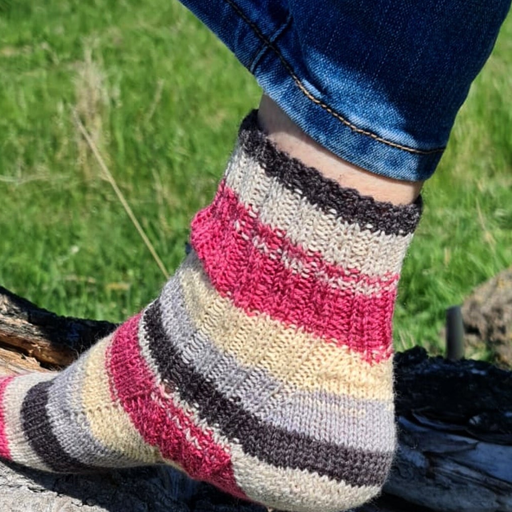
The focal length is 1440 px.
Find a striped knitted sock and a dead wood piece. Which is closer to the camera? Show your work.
Striped knitted sock: pixel (240, 351), depth ~ 71.5 cm
Dead wood piece: pixel (506, 306), depth ~ 121.8 cm
Comparison: 71.5 < 121.8
Closer to the camera: striped knitted sock
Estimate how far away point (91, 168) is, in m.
1.504
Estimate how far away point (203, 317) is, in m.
0.726
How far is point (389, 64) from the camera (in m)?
0.643
